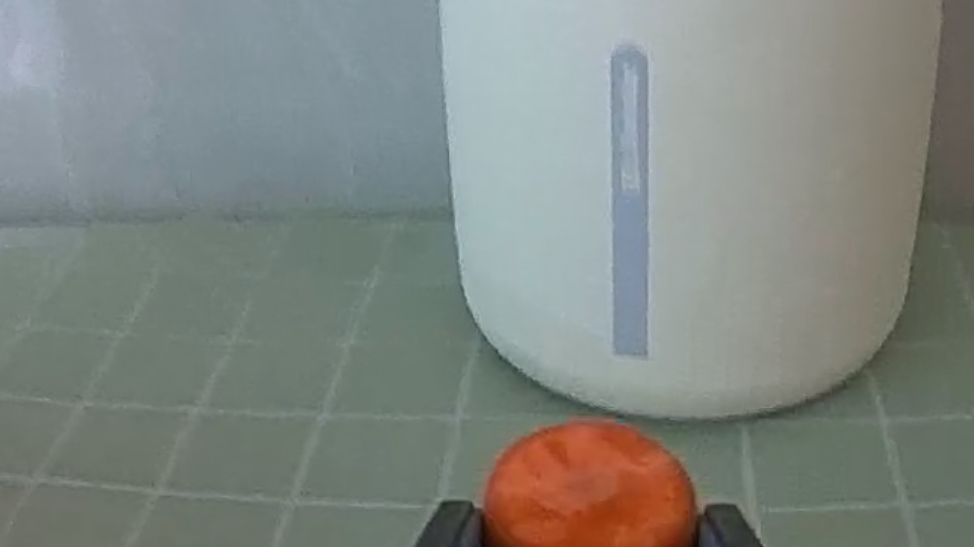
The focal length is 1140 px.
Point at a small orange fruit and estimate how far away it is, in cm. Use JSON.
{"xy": [590, 535], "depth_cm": 11.8}
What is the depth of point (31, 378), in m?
0.31
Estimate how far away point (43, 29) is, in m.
0.39
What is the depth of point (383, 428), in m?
0.29
